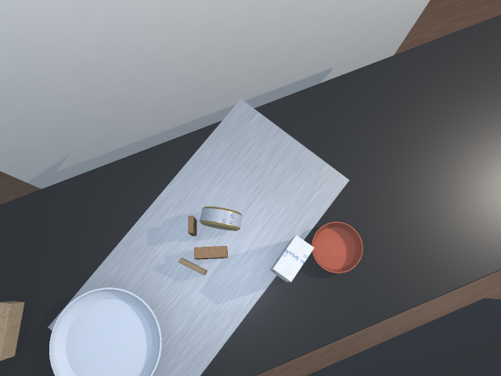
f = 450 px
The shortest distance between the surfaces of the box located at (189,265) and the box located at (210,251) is 0.4 inches.
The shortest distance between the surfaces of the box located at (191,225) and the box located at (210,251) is 1.1 inches.
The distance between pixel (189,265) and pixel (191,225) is 3.3 inches.
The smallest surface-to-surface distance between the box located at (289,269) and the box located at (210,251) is 3.6 inches.
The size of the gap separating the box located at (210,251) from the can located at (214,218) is 1.4 inches.
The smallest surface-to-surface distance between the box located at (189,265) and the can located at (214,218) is 3.1 inches.
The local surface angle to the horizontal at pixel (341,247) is 0 degrees.
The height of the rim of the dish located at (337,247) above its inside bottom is 1.0 inches.
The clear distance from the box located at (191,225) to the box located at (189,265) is 2.0 inches.
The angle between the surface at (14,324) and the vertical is 0 degrees.
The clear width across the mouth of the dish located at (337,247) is 4.0 inches.
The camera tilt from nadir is 11 degrees.
